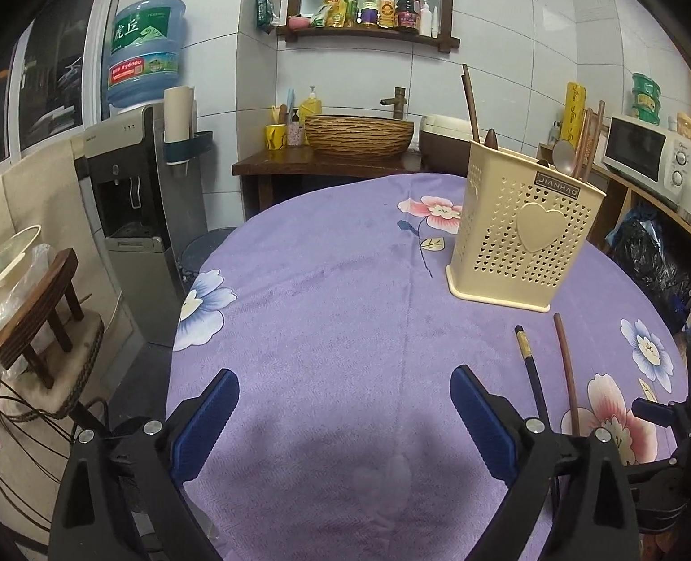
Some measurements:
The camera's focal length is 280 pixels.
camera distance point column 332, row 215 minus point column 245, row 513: 30 centimeters
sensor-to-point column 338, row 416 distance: 16 centimeters
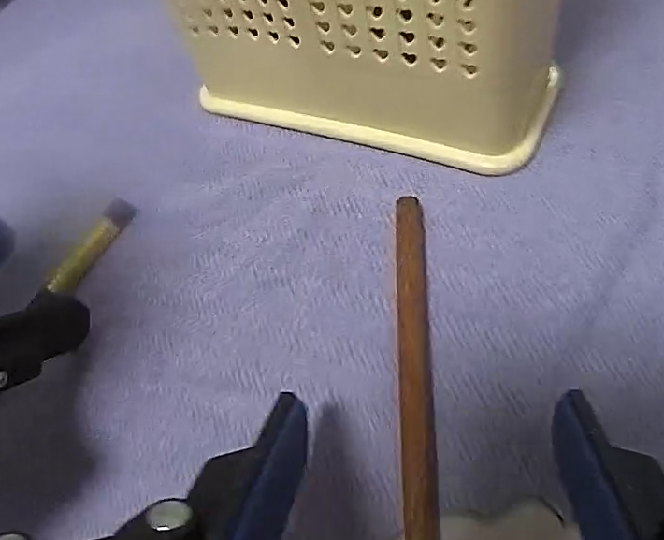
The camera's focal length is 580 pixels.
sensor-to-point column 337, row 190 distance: 18 centimeters
